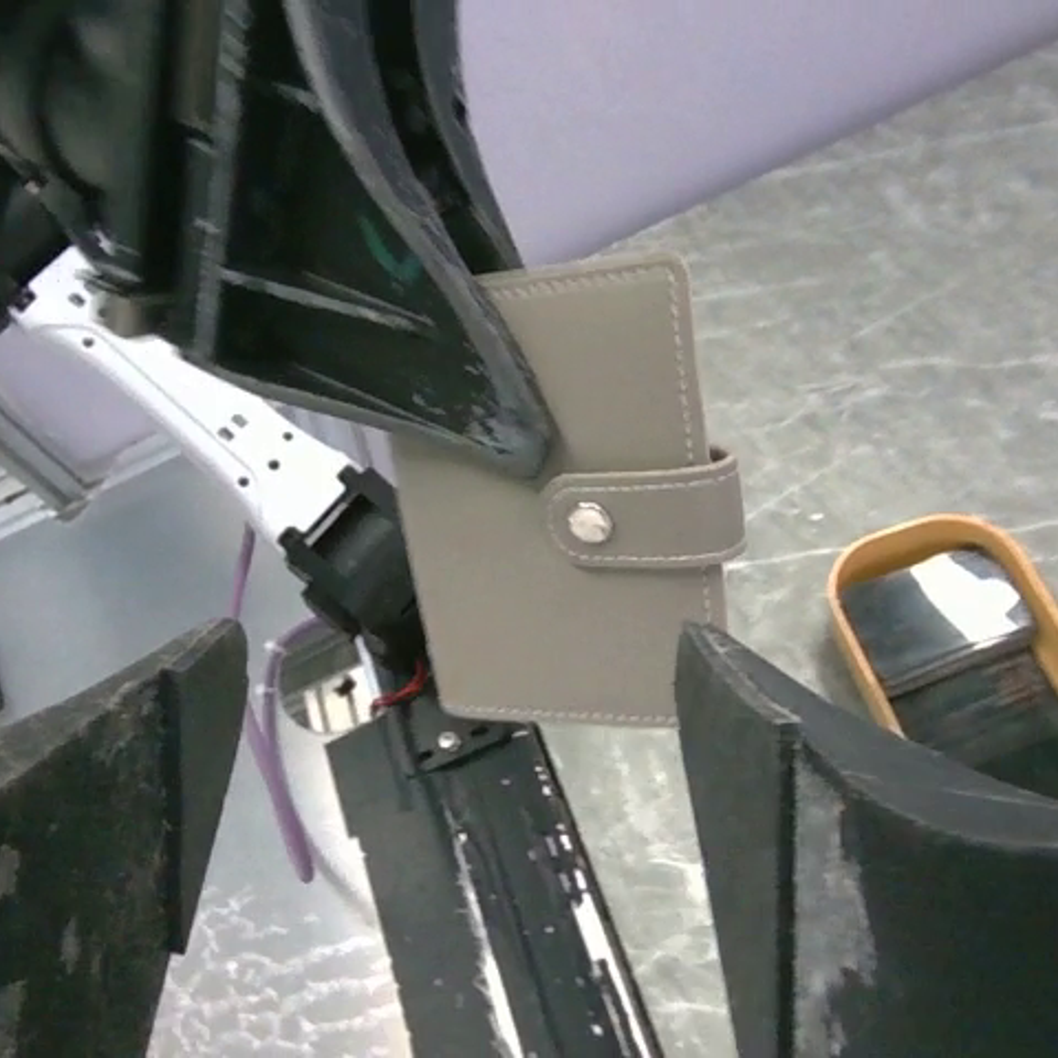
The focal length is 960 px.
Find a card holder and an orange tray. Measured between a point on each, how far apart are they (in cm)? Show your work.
Card holder: at (567, 560), depth ≈ 21.4 cm
Orange tray: at (931, 534), depth ≈ 53.8 cm
Difference across the image ≈ 22.9 cm
Depth difference = 53.8 - 21.4 = 32.4 cm
Straight-line distance = √(difference across the image² + depth difference²) = √(22.9² + 32.4²) = 39.7 cm
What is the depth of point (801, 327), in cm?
68.6
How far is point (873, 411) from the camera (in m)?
0.632
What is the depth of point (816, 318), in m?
0.687
